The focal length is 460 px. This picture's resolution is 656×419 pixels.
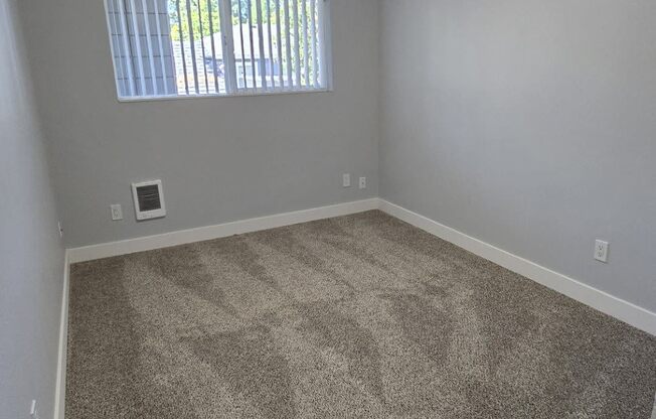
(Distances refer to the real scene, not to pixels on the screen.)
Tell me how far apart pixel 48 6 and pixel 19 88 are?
94 cm

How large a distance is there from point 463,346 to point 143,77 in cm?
268

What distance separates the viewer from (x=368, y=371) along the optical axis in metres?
1.97

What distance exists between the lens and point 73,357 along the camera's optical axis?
6.99 feet

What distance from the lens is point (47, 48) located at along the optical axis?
2.91m

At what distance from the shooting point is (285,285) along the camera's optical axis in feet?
9.23

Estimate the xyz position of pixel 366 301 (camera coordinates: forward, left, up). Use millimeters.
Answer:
(2578, -216, -514)

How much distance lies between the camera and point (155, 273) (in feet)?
9.98

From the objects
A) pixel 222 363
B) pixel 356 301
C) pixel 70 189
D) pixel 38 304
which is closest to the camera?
pixel 38 304

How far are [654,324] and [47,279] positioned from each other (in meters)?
2.79

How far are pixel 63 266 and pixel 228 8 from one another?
2065 mm

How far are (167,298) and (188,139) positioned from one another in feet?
4.16

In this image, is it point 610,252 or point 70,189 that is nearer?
point 610,252

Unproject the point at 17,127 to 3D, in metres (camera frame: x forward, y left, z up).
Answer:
(1.93, 1.30, 0.34)

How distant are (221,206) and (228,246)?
1.16 feet

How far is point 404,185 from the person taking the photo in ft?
12.7

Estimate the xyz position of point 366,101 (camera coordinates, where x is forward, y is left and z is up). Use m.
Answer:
(3.99, -0.33, 0.93)

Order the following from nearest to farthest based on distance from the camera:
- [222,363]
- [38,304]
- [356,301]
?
1. [38,304]
2. [222,363]
3. [356,301]

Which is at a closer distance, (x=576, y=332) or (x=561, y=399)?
(x=561, y=399)

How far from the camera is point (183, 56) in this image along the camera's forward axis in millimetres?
3262

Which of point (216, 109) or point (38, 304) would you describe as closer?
point (38, 304)

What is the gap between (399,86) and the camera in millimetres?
3717

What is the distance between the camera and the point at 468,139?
311 cm
